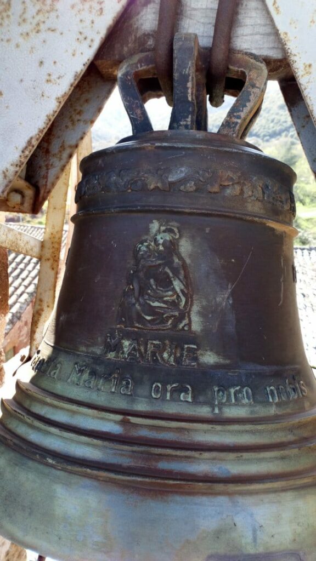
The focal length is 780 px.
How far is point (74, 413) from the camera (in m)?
1.060
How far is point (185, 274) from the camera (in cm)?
109.3
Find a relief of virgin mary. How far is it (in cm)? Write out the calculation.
Pixel: (158, 285)
Edge pixels: (152, 328), (164, 226)
Apparent size = √((164 - 152)² + (328 - 226)²) = 103 px
True size ≈ 14.5 cm
Distance from the camera = focal length × true size / apparent size = 780 × 14.5 / 103 = 109.8 cm
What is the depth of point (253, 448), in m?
1.020
